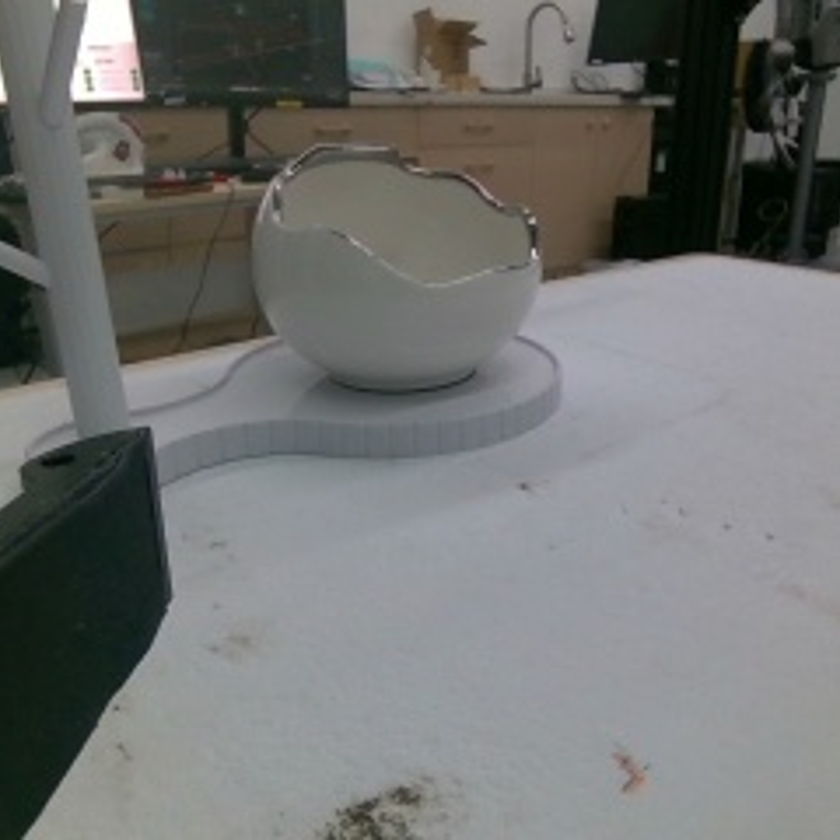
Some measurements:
[request] From the camera, how far is the white post at <47, 141>?
[reply] 25.3 cm
[request] Determine the physical width of the white egg-shaped bowl.
[reply] 12.2 cm
[request] How far would I have to move to get from the white egg-shaped bowl at <397, 309> to the white post at <47, 141> in a straight line?
[reply] 13.6 cm
